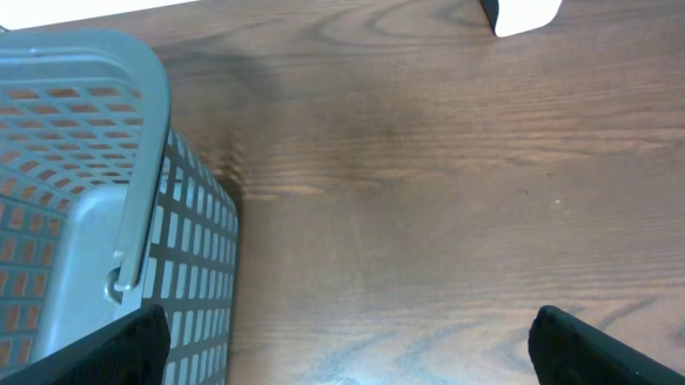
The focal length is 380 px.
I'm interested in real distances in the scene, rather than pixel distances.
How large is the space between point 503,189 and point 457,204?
0.203 ft

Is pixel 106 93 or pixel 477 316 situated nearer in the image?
pixel 106 93

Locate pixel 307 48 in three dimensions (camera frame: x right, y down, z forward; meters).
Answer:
(-0.053, -0.215, 0.571)

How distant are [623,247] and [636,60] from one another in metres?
0.263

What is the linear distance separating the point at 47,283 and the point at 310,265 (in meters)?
0.322

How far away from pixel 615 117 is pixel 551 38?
14.2 centimetres

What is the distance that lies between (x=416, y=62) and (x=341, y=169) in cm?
19.2

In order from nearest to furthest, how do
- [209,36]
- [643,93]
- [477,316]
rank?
[477,316] < [643,93] < [209,36]

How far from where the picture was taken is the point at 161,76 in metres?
0.246

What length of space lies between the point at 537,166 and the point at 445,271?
0.182 m

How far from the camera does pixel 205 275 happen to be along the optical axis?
35.0 centimetres

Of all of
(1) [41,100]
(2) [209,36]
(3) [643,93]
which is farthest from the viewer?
(2) [209,36]

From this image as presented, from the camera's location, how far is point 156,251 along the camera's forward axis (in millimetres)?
258

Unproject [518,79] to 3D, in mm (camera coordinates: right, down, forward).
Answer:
(244, -157, 523)

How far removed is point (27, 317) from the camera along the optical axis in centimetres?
44.0

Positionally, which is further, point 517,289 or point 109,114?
point 517,289

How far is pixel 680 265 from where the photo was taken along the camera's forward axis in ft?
1.435

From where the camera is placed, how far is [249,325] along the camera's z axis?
468 millimetres

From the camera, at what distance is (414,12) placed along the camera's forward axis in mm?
570

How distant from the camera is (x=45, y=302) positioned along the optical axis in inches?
18.19

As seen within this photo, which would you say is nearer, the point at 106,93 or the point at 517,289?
the point at 106,93

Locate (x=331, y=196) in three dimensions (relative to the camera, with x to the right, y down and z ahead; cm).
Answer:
(-1.4, 0.5, 50.3)

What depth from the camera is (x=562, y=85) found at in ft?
1.686
